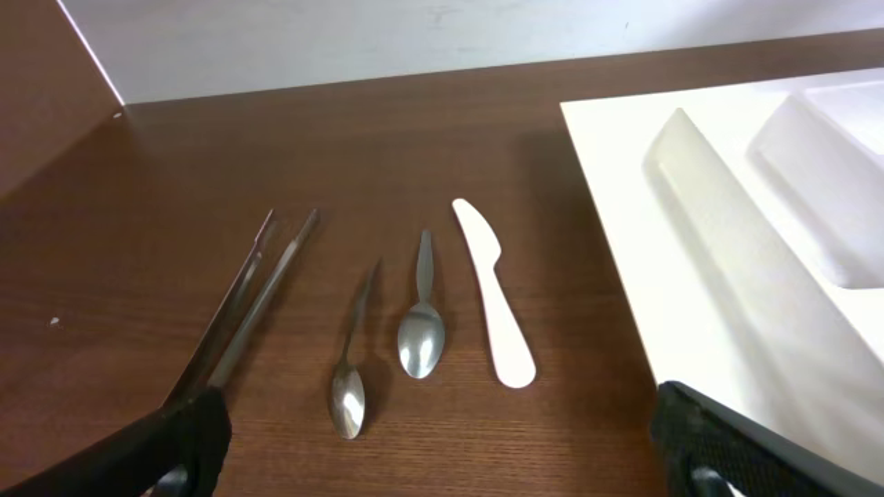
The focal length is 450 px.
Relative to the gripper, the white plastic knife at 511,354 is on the right.
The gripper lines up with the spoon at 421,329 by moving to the left.
